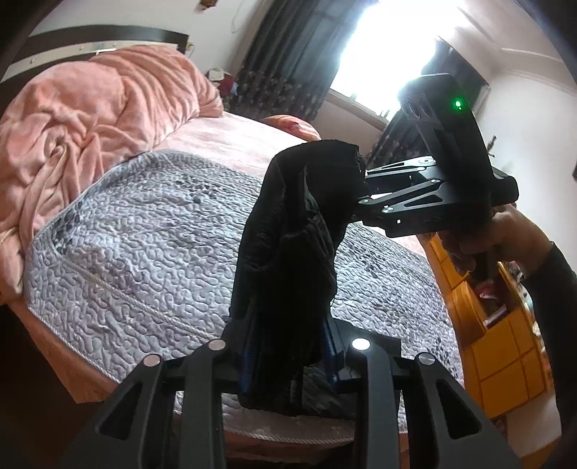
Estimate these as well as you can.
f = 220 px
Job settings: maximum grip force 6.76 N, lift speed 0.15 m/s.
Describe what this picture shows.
In a bedroom, a gripper holds up a piece of black fabric over a bed with a grey quilted cover, while a hand at the right holds another black gripper device.

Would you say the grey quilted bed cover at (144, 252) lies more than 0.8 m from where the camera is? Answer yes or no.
No.

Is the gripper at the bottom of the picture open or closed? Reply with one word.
Open

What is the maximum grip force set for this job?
The maximum grip force is 6.76 N.

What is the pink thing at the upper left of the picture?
A bunched-up pink blanket

